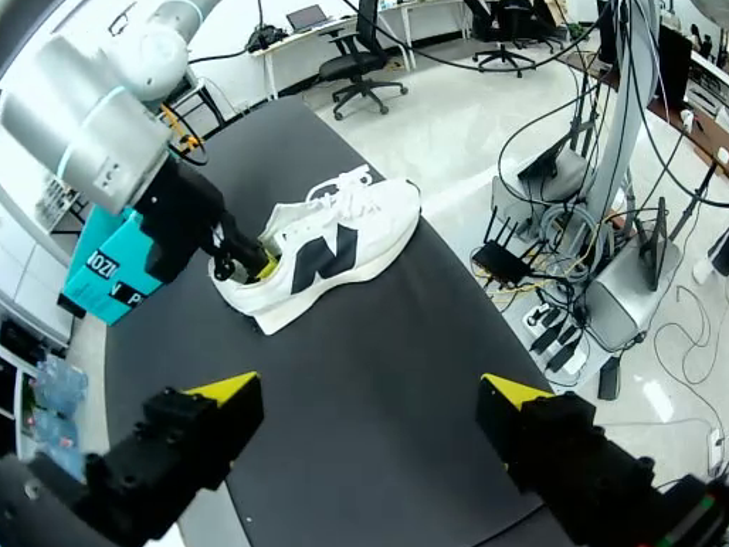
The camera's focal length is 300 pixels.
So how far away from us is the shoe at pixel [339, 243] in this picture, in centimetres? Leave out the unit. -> 35.5
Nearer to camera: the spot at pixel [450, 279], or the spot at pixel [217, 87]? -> spot at pixel [450, 279]
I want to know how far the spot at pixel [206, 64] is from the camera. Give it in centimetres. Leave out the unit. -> 218.8
